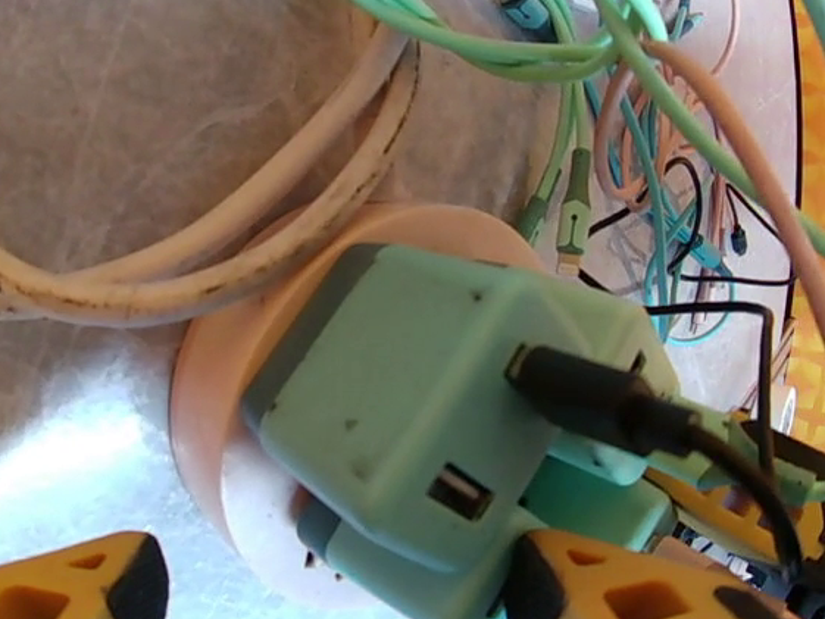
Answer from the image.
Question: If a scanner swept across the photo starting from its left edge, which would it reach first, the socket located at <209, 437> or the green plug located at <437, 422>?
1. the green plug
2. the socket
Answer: 2.

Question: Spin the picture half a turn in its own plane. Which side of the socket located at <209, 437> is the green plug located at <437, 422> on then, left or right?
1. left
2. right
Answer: 1.

